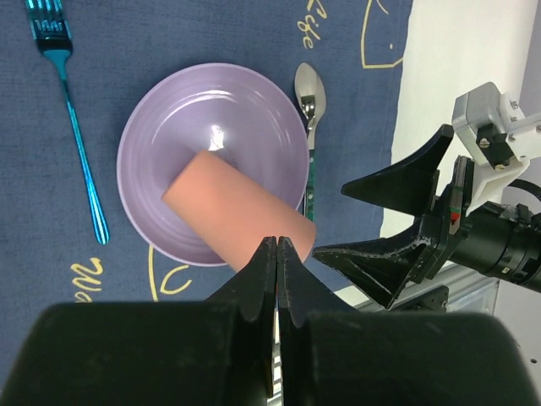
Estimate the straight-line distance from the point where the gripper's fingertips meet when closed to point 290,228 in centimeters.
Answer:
14.1

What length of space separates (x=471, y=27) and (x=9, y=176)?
611 millimetres

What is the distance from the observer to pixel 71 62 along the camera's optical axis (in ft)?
0.858

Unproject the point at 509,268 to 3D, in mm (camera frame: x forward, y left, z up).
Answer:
(248, -178, -49)

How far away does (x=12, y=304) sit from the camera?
28.1 cm

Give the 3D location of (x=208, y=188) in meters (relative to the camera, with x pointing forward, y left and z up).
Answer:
(0.277, 0.056, 0.013)

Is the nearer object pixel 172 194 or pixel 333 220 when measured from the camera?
pixel 172 194

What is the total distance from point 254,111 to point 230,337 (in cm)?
32.6

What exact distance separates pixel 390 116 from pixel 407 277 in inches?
10.78

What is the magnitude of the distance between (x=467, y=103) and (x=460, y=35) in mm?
360

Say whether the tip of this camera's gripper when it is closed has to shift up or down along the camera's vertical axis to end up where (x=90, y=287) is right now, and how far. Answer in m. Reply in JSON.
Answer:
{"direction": "down", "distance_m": 0.060}

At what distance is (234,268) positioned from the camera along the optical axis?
0.295m

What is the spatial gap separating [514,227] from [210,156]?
25.2 centimetres

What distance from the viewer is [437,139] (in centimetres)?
28.3

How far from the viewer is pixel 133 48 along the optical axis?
28.0 cm

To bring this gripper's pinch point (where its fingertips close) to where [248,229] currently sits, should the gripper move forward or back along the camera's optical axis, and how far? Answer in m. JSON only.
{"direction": "forward", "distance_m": 0.128}

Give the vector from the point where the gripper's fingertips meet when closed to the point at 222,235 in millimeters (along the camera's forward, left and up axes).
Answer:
(132, 45, -8)

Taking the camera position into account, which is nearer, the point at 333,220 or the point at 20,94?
the point at 20,94

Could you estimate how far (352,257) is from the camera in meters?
0.278

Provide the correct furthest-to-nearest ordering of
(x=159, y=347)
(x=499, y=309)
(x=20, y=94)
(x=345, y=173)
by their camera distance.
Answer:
(x=499, y=309), (x=345, y=173), (x=20, y=94), (x=159, y=347)

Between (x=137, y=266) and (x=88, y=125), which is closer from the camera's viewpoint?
(x=88, y=125)

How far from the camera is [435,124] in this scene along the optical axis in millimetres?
508

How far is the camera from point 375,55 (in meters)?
0.412

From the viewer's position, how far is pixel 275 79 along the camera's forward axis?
1.159 feet

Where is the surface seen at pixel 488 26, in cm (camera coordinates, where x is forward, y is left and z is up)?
(51.4, -33.6, 27.9)

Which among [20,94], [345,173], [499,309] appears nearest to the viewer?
[20,94]

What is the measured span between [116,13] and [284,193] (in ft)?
0.757
